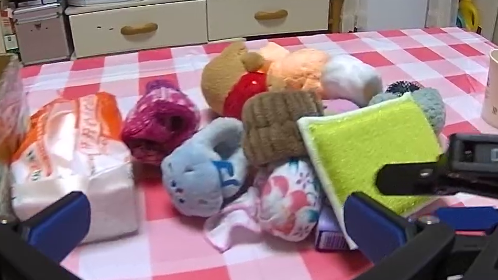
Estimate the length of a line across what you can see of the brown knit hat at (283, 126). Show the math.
Physical size ≈ 5.1 cm
Opposite edges: (281, 91), (285, 162)
Apparent size = sqrt((285 - 281)^2 + (162 - 91)^2) = 71 px
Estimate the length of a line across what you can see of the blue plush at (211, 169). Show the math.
Physical size ≈ 5.2 cm
Opposite edges: (187, 140), (233, 195)
Apparent size = sqrt((233 - 187)^2 + (195 - 140)^2) = 72 px
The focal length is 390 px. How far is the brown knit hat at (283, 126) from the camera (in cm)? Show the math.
Distance from the camera = focal length * physical size / apparent size = 390 * 5.1 / 71 = 28.0 cm
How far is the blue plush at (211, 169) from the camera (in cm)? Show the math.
Distance from the camera = focal length * physical size / apparent size = 390 * 5.2 / 72 = 28.2 cm
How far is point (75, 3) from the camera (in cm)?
133.0
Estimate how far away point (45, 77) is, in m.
0.509
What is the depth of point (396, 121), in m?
0.277
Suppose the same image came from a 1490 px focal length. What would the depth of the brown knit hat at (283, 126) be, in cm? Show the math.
Distance from the camera = focal length * physical size / apparent size = 1490 * 5.1 / 71 = 107.0 cm
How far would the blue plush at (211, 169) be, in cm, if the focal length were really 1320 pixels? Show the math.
Distance from the camera = focal length * physical size / apparent size = 1320 * 5.2 / 72 = 95.3 cm
